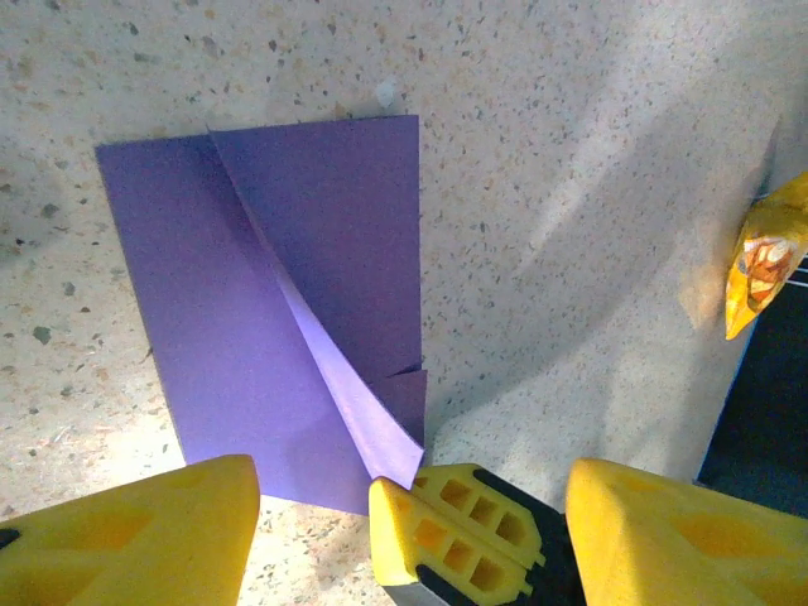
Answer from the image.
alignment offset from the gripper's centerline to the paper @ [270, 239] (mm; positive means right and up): -42, 24
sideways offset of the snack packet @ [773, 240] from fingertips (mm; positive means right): 299
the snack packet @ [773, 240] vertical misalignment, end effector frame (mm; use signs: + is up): -65
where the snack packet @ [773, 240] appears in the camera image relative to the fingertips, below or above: above
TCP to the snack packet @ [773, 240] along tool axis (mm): 321
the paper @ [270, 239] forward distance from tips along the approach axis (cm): 6.9
